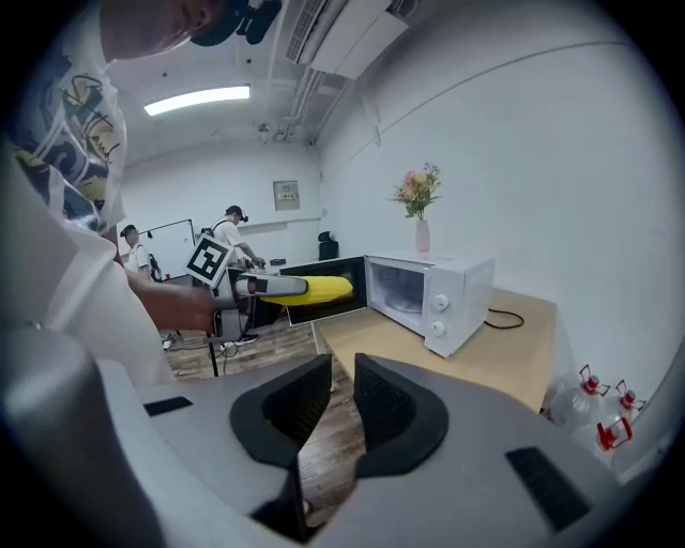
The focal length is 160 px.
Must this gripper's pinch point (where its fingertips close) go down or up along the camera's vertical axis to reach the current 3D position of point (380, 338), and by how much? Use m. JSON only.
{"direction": "down", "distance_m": 0.164}

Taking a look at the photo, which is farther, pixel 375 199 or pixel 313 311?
pixel 375 199

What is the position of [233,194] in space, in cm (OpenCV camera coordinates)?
(-188.2, -137.0, 229.8)

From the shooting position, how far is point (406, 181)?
49.8cm

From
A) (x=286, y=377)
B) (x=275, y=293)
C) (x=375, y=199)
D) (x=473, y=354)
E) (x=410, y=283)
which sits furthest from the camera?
(x=375, y=199)

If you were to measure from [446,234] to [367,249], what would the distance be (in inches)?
41.66

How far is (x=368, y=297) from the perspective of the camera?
71.4 cm

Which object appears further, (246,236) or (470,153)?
(246,236)

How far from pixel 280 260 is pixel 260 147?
2.172 meters

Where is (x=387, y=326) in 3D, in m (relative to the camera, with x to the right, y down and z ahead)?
(0.165, 0.197, 0.574)

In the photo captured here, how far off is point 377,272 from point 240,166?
3.125 metres

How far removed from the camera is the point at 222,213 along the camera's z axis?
2263 mm

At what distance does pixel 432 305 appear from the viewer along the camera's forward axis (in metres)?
0.379

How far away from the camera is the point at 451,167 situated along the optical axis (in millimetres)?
846

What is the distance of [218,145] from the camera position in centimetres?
196.3

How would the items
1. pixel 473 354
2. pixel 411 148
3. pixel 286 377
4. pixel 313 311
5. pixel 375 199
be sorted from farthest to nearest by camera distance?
1. pixel 375 199
2. pixel 411 148
3. pixel 313 311
4. pixel 473 354
5. pixel 286 377

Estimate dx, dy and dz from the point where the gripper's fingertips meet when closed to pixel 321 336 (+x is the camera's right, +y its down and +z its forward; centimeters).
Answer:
(-7.6, 18.2, 47.4)

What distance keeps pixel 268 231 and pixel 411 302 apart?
108.40 inches

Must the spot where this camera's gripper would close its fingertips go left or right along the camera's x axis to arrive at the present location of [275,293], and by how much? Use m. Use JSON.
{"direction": "left", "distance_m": 0.098}

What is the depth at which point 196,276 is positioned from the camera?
183mm

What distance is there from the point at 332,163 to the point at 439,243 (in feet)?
7.323

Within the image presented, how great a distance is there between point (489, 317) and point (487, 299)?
14.4cm

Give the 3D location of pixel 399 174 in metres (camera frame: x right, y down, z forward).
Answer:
(0.504, -0.891, 1.279)

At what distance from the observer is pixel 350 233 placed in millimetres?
2275

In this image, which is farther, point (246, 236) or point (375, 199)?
point (246, 236)

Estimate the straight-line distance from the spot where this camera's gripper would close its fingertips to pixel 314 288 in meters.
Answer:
0.167

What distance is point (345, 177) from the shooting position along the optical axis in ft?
6.900
